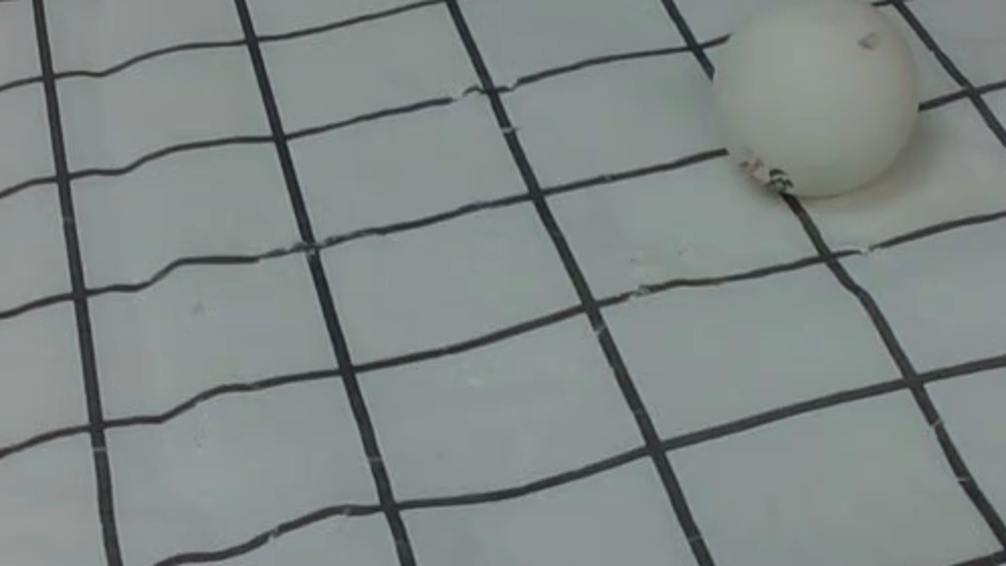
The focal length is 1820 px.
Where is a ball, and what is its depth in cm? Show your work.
Pixel: (811, 61)
Edges: (721, 116), (914, 73)
Size in pixels = sqrt((914 - 721)**2 + (116 - 73)**2) = 198 px
Actual size ~ 3.8 cm
Depth = focal length * actual size / size in pixels = 1820 * 3.8 / 198 = 34.9 cm
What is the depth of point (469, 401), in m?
0.34
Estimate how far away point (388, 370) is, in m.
0.35
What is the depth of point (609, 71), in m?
0.41
